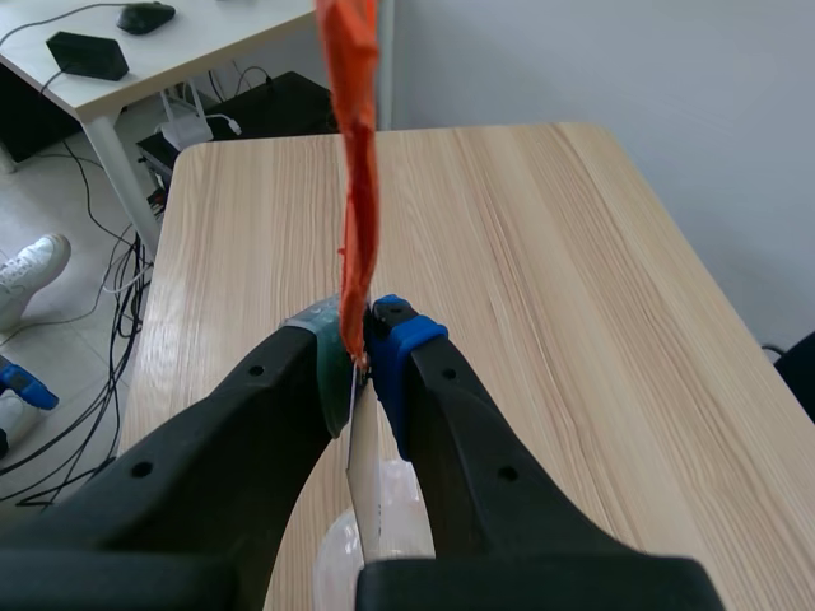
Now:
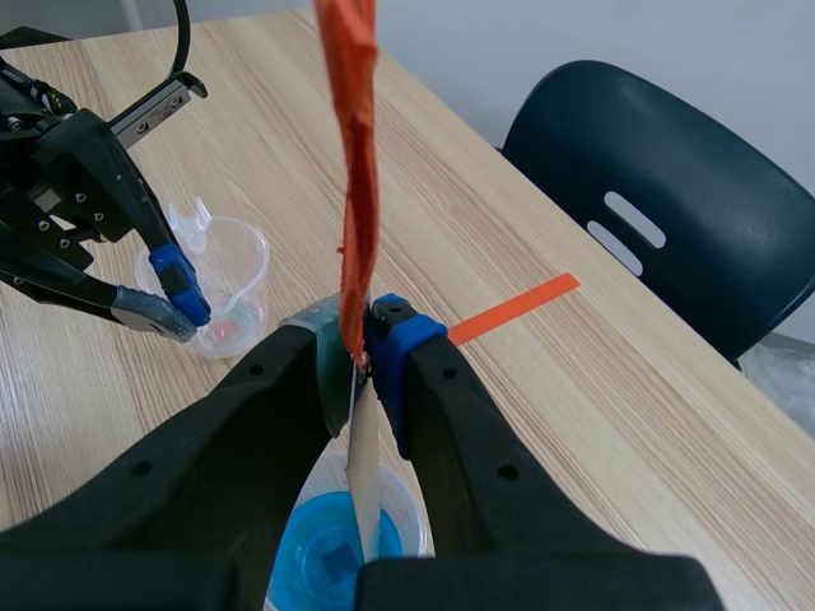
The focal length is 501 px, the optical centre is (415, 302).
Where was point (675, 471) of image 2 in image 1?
out of view
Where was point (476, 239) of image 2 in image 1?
[746, 552]
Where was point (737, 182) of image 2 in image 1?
out of view
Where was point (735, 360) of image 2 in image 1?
out of view
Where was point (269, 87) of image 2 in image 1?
[511, 228]
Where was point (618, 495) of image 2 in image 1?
out of view
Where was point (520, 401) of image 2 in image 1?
out of view
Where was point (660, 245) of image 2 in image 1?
out of view
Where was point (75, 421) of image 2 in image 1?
out of view
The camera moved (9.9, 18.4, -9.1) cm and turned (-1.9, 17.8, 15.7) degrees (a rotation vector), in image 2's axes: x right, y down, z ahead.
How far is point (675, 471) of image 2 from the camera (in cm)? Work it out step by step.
Match in image 1: out of view, so can't triangulate
Estimated depth ≈ 39.7 cm
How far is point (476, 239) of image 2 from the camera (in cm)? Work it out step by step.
Match in image 1: (746, 552)
Lens distortion: small
Without the rotation = (746, 552) rotated by (1.9, -17.8, -15.7) degrees = (596, 433)
Parallax in y = 433 − 239 = 194 px
Pixels from centre = 433 − 302 = 131 px
Depth = (focal length × move down − pixels from centre × move ahead) ÷ parallax = (501 × 18.4 − 131 × (-9.1)) ÷ 194 = (9218.4 − (-1192.1)) ÷ 194 = 10410.5 ÷ 194 = 53.7 cm
